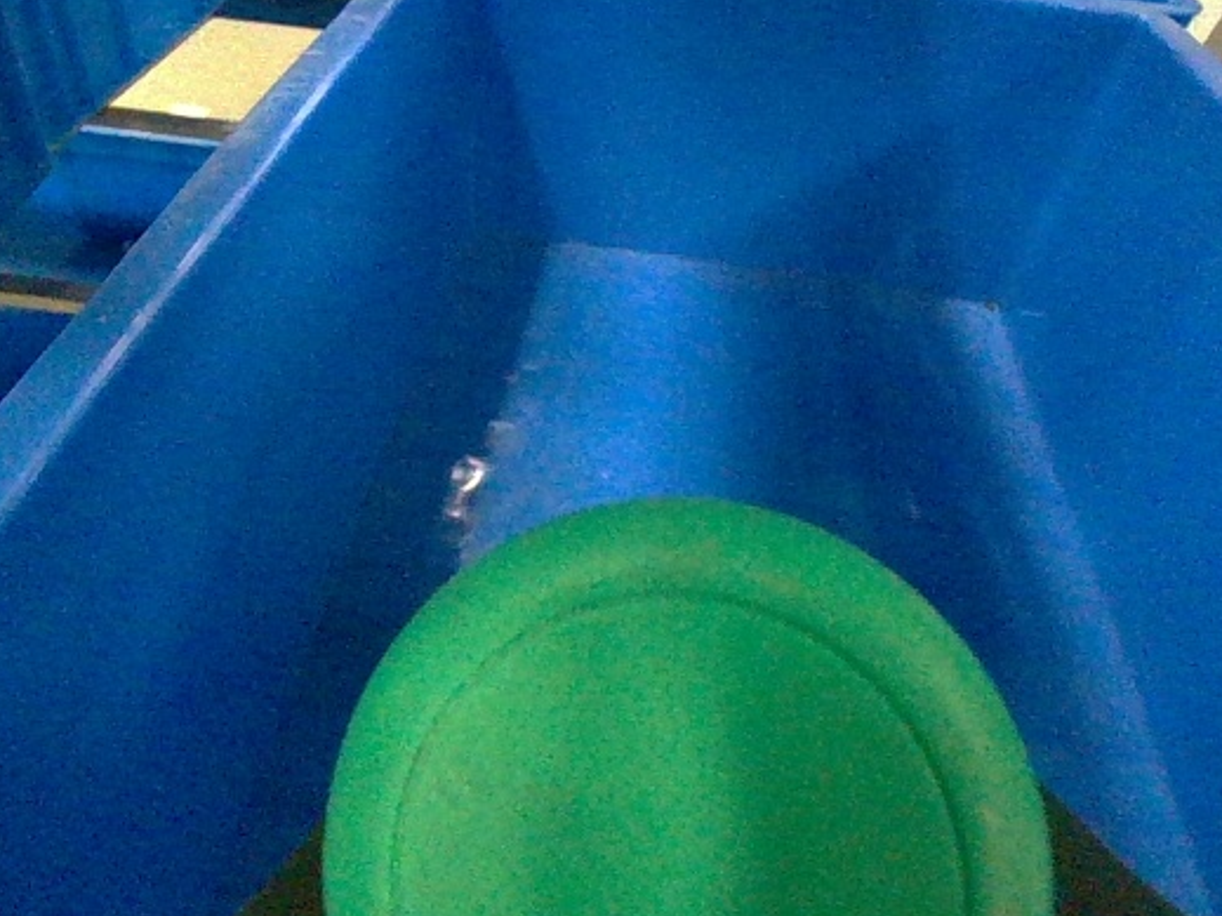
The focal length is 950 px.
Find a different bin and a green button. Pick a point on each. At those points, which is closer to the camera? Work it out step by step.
Different bin: pixel (102, 434), depth ≈ 18.9 cm
Green button: pixel (686, 749), depth ≈ 6.4 cm
Comparison: 6.4 < 18.9
Closer: green button
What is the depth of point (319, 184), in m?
0.29
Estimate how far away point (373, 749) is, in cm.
6.7
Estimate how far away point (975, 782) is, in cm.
6.4
